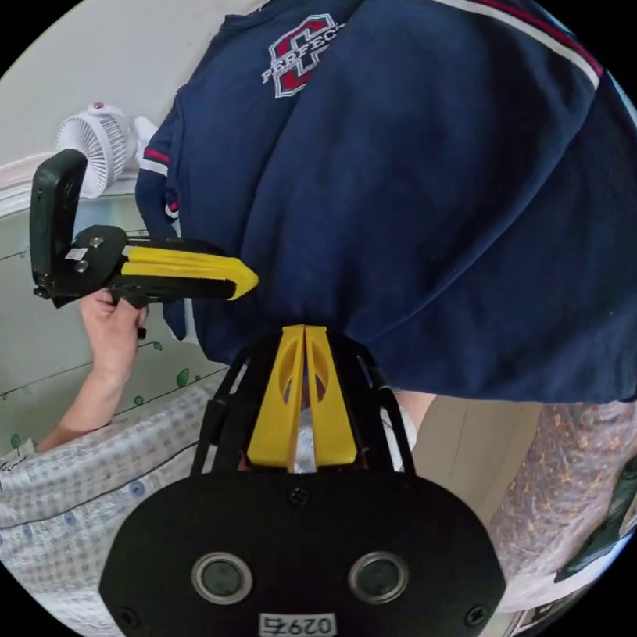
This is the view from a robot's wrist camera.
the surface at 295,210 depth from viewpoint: 14 cm.
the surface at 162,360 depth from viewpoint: 48 cm.
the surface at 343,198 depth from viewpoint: 13 cm.
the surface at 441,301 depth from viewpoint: 11 cm.
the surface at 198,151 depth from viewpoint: 21 cm.
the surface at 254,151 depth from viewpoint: 16 cm.
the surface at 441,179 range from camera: 9 cm.
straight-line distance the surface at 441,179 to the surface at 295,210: 10 cm.
